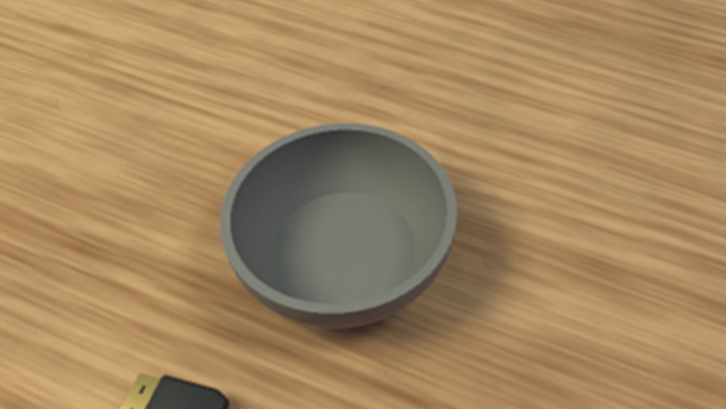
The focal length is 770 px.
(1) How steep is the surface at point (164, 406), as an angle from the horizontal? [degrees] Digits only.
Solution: 0
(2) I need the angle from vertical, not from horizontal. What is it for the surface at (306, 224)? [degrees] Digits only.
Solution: 90
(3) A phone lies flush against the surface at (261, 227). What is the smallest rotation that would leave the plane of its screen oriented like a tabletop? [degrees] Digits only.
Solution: 52
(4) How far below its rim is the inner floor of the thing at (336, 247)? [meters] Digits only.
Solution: 0.035
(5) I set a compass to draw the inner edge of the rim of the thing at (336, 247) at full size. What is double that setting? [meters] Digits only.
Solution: 0.105
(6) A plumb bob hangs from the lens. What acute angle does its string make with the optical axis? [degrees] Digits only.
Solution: 37
